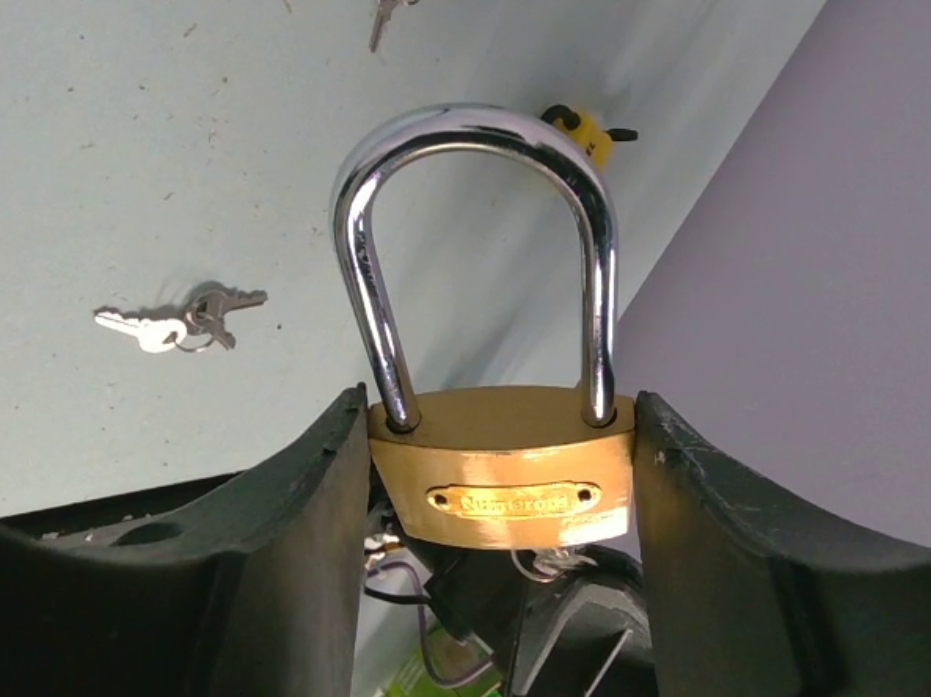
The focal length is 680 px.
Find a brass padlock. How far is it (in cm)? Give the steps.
Pixel: (503, 462)
Endpoints: (363, 340), (615, 315)
Size in pixels = sqrt((615 - 363)^2 + (340 - 315)^2) = 253 px
True size ≈ 4.8 cm
Distance from the camera = focal length * true size / size in pixels = 680 * 4.8 / 253 = 12.9 cm
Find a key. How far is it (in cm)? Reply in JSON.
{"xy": [156, 335], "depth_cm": 28.6}
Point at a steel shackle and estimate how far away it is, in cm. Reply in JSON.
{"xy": [452, 127], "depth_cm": 10.0}
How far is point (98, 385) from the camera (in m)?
0.280
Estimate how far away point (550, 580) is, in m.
0.208
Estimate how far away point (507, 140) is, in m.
0.100
